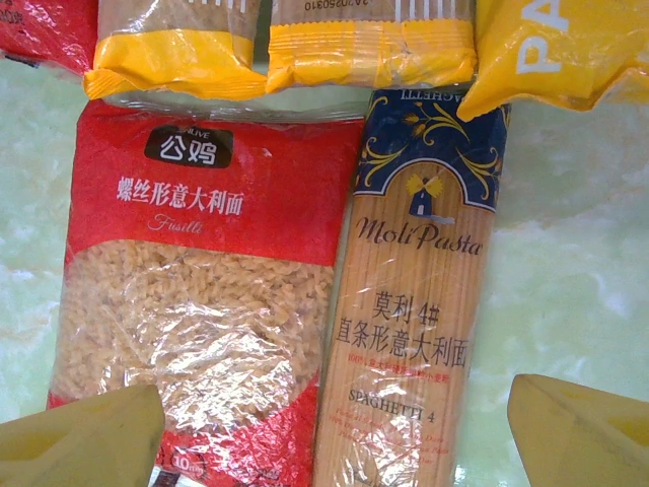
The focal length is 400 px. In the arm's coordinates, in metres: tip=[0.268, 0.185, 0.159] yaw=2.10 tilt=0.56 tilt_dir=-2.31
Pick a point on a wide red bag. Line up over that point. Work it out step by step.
Wide red bag: pixel (204, 230)
Where the gripper would land: (375, 334)
Error right in the picture ≈ -0.092 m
Error up in the picture ≈ 0.058 m
Picture right, in the arm's axes = (cos(yaw), sin(yaw)) = (cos(2.10), sin(2.10)) = (-0.505, 0.863)
Picture up, in the arm's axes = (-sin(yaw), cos(yaw)) = (-0.863, -0.505)
Move = error right * picture right + error up * picture up = -0.092 * (-0.505, 0.863) + 0.058 * (-0.863, -0.505) = (-0.004, -0.109) m
New position = tip + move = (0.268, 0.185) + (-0.004, -0.109) = (0.264, 0.076) m
Length of the move = sqrt((-0.004)^2 + (-0.109)^2) = 0.109 m
Lined up already (within 0.02 m)? 0.109 >= 0.02, so no
